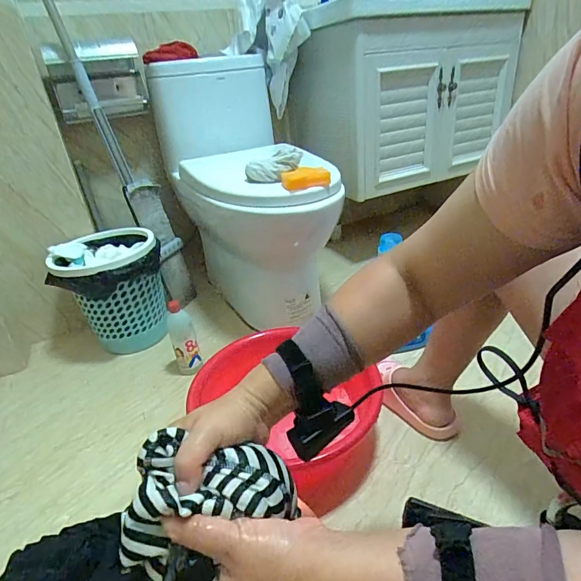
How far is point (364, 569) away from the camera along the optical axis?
0.27 m

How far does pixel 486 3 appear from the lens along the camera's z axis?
1204mm

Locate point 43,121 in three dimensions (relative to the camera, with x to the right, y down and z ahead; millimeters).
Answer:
(-618, -424, 994)

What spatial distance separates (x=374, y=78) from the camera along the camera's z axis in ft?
3.56

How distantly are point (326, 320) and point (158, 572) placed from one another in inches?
9.93

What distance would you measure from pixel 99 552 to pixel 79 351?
83.3cm

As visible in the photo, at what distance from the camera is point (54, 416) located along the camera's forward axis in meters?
0.93

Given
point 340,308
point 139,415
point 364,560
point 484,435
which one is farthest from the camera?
point 139,415

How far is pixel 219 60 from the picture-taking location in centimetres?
106.2

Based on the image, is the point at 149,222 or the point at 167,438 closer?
the point at 167,438

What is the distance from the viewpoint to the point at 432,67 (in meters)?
1.18

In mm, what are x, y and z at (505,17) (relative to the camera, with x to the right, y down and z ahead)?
(655, -833, 1208)

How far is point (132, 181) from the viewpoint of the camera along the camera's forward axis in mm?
1105

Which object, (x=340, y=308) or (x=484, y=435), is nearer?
(x=340, y=308)

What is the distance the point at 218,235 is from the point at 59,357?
0.57 metres

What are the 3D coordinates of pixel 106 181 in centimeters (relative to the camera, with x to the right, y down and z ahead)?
(-58.2, -34.6, 125.7)

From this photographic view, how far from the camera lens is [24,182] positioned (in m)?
1.00

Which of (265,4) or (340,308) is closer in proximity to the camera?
(340,308)

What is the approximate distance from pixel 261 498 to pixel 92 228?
41.14 inches

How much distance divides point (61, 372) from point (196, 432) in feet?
2.90

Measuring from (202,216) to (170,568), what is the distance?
987 millimetres

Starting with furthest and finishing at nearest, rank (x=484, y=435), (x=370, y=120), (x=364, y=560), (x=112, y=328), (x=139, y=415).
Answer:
(x=370, y=120) > (x=112, y=328) > (x=139, y=415) > (x=484, y=435) > (x=364, y=560)

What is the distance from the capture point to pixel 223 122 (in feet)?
4.37
